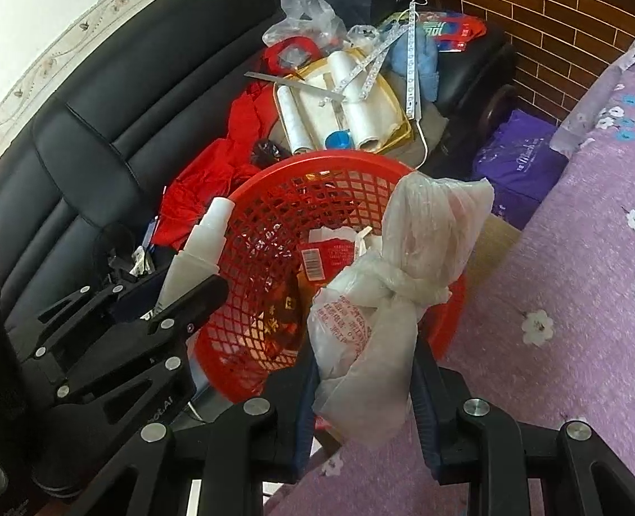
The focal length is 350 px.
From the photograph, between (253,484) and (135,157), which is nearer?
(253,484)

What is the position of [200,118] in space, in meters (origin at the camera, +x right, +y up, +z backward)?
(-0.339, 0.386, -0.877)

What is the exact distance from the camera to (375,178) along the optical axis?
10.44 inches

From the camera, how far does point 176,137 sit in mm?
870

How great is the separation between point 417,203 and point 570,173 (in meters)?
0.23

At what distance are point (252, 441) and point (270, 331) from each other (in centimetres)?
23.3

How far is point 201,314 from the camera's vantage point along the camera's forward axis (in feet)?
0.55

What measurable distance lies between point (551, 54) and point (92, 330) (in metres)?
1.04

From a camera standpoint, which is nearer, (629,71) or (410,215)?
(410,215)

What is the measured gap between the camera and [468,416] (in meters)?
0.07

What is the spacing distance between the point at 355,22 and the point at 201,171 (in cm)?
60.8

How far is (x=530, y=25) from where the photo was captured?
2.033ft

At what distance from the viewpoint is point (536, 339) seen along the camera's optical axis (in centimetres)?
18.9

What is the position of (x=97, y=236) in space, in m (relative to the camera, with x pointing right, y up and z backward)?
(-0.642, 0.057, -0.849)

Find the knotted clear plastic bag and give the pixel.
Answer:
(396,290)

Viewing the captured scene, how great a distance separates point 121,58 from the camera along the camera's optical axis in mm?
717

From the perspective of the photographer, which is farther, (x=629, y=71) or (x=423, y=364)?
(x=629, y=71)

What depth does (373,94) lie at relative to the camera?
0.67 metres
